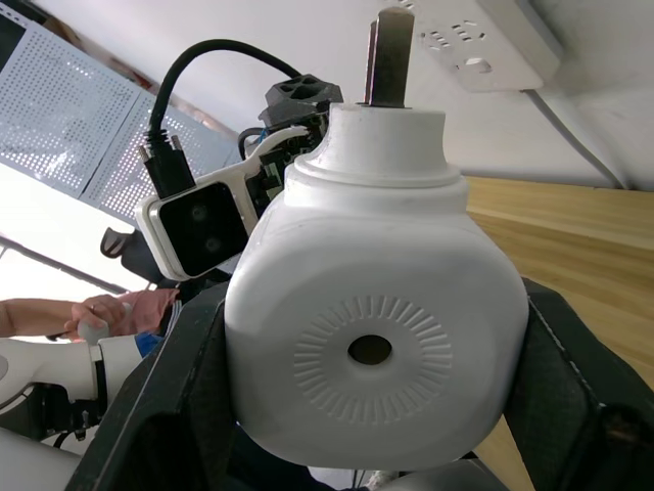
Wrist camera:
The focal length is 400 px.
The real-world distance between the spot at pixel (x=307, y=444) and the spot at pixel (x=481, y=296) is approximately 5 cm.
The distance between the lens and the spot at pixel (x=72, y=44) is 110 cm.
The real-world distance between the spot at pixel (x=595, y=199) and the spot at pixel (x=575, y=356) is approximately 40 cm.
Comparing the spot at pixel (x=595, y=199) with the spot at pixel (x=307, y=444), the nearer to the camera is the spot at pixel (x=307, y=444).
In camera coordinates, the spot at pixel (x=481, y=296) has a depth of 7 cm.
